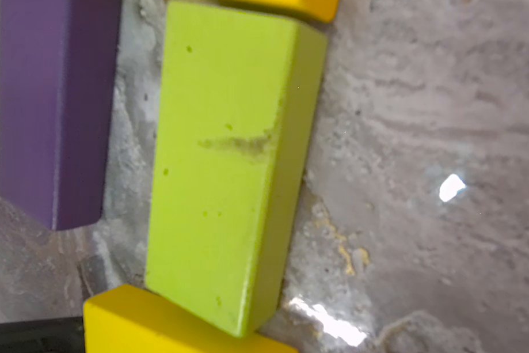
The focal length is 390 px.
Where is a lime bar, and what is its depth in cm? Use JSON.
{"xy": [241, 61], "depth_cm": 7.1}
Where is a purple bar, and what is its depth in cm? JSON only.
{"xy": [61, 15], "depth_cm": 9.0}
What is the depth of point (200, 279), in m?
0.09
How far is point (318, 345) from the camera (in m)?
0.09
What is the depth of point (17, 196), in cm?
11.2
